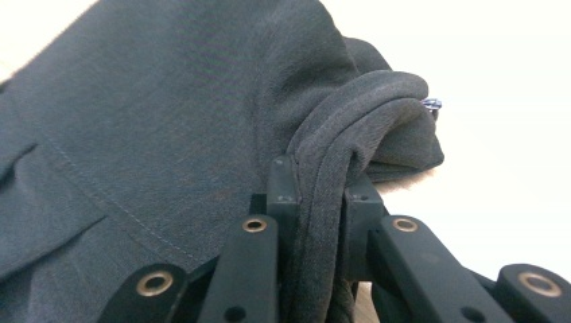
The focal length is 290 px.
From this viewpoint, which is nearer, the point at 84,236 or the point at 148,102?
the point at 84,236

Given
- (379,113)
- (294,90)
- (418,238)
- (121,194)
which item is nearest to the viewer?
(418,238)

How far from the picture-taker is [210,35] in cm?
13.9

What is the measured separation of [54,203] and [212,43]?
0.106 m

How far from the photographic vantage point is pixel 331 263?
0.253 ft

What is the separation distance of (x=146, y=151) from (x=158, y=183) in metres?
0.022

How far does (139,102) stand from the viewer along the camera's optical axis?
155 mm

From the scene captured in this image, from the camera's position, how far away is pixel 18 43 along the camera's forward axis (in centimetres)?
22.9

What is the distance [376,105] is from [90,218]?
4.94 inches

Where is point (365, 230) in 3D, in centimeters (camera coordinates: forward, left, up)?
(7.6, -2.1, -1.8)

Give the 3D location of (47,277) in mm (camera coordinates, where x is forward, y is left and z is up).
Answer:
(114, 93, -46)

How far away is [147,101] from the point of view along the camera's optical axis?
0.153 m

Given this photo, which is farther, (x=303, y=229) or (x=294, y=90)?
(x=294, y=90)

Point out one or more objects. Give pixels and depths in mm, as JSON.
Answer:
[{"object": "unlabelled dark garment", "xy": [169, 133], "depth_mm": 142}]

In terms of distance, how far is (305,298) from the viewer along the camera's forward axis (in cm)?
7.9

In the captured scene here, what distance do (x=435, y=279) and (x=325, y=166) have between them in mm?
39

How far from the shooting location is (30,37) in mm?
230

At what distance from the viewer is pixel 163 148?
0.458 feet
